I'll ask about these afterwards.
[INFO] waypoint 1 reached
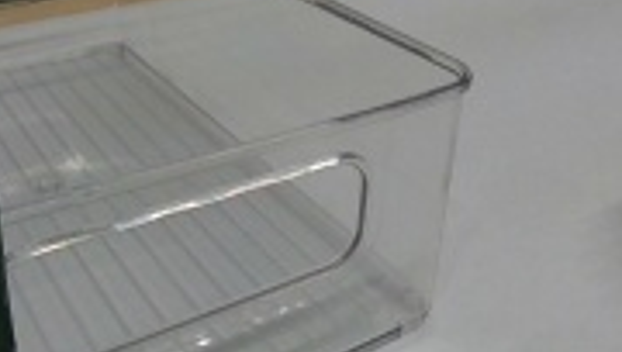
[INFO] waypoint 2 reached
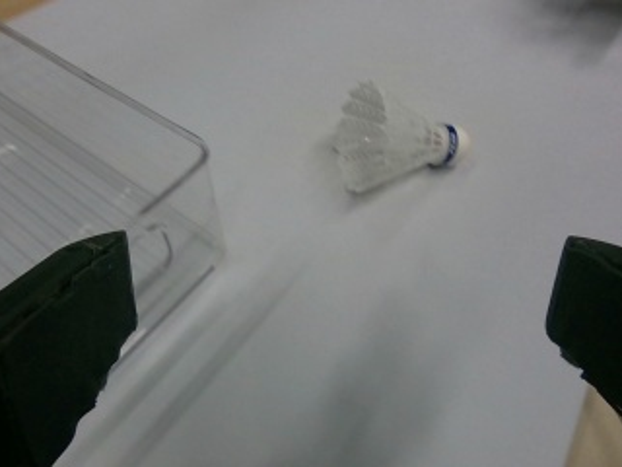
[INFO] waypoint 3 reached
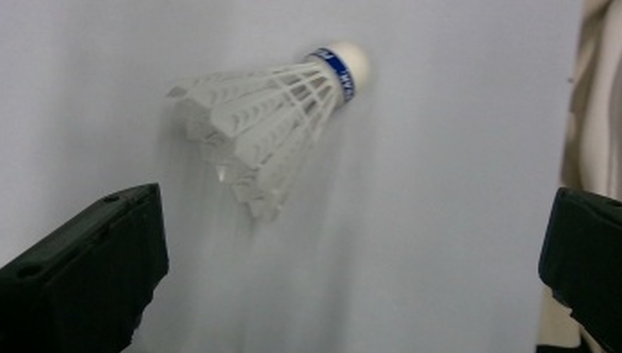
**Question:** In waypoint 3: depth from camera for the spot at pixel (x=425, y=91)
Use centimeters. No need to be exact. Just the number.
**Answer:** 19

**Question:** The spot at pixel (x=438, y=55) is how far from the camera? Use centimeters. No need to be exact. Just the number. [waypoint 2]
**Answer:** 35

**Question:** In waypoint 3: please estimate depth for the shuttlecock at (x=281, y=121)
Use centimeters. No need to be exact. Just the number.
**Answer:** 14

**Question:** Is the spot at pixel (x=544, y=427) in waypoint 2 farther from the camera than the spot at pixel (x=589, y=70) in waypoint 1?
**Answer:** Nope

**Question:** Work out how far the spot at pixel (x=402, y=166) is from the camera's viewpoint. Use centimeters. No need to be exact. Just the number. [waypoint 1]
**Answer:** 18

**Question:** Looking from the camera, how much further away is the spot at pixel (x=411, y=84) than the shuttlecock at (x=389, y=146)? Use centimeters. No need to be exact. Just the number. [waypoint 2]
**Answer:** 8

